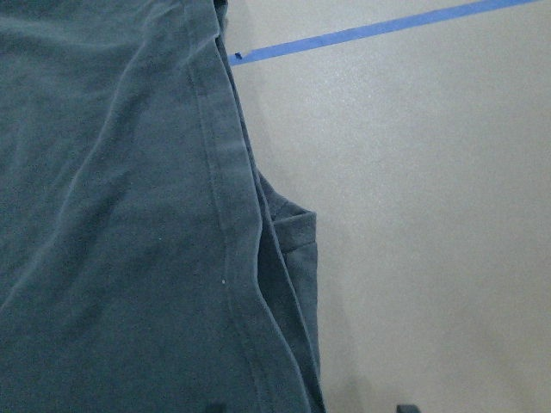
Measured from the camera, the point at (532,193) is 20.6 centimeters away.
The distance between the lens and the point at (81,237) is 21.1 centimeters.
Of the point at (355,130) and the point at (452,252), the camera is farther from the point at (355,130).
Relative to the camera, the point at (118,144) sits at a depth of 23.4 centimeters.
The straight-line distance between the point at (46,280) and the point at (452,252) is 20.5 centimeters.
